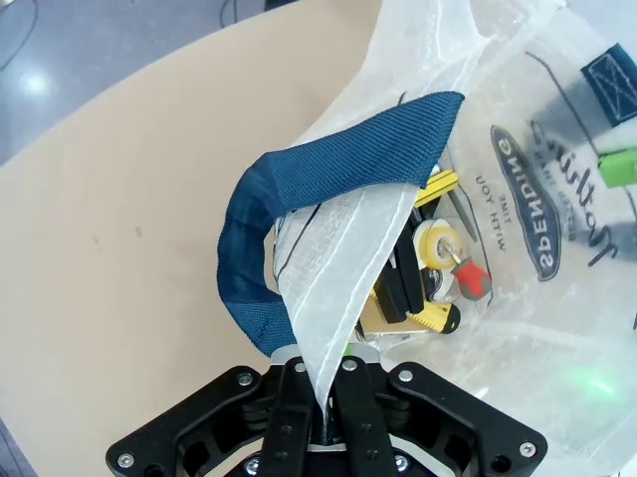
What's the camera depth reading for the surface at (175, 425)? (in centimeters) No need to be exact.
8 cm

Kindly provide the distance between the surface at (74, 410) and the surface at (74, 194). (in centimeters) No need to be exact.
28 cm

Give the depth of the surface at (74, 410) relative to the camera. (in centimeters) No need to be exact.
36 cm

